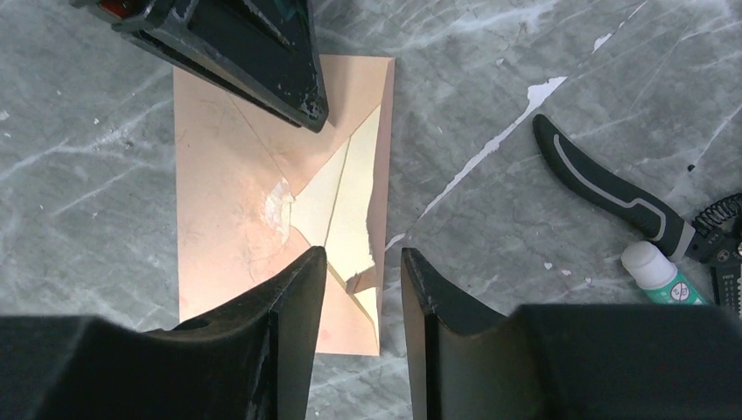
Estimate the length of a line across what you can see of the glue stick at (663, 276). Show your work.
Real span ≈ 1.9 cm
Opposite edges: (646, 293), (675, 266)
Span in the image = √((675 − 646)² + (293 − 266)²) = 40 px
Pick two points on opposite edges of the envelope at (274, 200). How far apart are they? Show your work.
Real span ≈ 11.3 cm
Opposite edges: (177, 195), (386, 207)
Span in the image = √((386 − 177)² + (207 − 195)²) = 209 px
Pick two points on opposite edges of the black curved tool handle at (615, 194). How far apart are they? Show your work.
Real span ≈ 9.7 cm
Opposite edges: (535, 137), (687, 246)
Span in the image = √((687 − 535)² + (246 − 137)²) = 187 px
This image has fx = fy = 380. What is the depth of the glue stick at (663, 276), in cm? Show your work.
Distance from the camera = focal length × real span ÷ span in the image = 380 × 1.9 ÷ 40 = 18.1 cm
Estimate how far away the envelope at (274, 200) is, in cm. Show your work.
Distance from the camera = focal length × real span ÷ span in the image = 380 × 11.3 ÷ 209 = 20.5 cm
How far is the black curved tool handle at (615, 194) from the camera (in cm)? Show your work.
Distance from the camera = focal length × real span ÷ span in the image = 380 × 9.7 ÷ 187 = 19.7 cm
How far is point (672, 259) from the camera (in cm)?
19.4
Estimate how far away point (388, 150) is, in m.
0.198
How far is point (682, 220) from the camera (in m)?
0.191
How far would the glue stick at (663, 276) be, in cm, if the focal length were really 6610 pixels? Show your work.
Distance from the camera = focal length × real span ÷ span in the image = 6610 × 1.9 ÷ 40 = 314.0 cm
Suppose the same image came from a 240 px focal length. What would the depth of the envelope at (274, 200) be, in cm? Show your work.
Distance from the camera = focal length × real span ÷ span in the image = 240 × 11.3 ÷ 209 = 13.0 cm
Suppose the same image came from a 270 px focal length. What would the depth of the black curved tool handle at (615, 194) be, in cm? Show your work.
Distance from the camera = focal length × real span ÷ span in the image = 270 × 9.7 ÷ 187 = 14.0 cm
